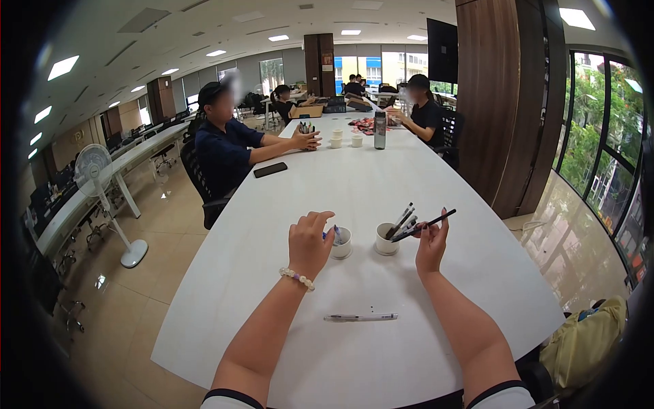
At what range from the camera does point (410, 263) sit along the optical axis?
47.0 centimetres

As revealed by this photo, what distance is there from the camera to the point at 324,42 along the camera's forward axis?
402.6cm

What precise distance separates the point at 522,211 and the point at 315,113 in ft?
7.348

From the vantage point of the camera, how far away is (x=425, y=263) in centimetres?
38.4

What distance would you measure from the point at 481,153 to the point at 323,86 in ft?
15.483

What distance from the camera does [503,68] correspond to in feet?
3.101

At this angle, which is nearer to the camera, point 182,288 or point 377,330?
point 377,330

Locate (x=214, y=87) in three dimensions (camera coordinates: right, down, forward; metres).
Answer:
(-0.612, -0.510, 0.825)

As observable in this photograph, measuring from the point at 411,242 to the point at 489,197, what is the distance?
1.367 meters

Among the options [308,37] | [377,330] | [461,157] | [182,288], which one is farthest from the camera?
[308,37]

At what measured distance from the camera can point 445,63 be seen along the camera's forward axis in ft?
5.922

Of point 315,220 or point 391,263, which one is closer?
point 315,220

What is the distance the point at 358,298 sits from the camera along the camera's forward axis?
1.299 ft

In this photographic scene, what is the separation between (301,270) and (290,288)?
3.6 centimetres

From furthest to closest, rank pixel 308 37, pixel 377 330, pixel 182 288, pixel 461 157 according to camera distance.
pixel 308 37 → pixel 461 157 → pixel 182 288 → pixel 377 330

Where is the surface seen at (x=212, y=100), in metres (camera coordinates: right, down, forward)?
(-0.647, -0.463, 0.876)

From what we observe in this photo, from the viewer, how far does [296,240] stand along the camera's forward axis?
1.172ft

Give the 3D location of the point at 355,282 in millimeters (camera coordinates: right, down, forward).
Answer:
(40, 204, 432)

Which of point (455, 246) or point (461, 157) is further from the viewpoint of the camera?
point (461, 157)

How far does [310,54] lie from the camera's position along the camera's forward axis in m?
4.430

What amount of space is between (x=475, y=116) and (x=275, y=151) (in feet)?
5.114

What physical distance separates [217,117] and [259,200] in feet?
1.953

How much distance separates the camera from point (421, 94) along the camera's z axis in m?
1.445
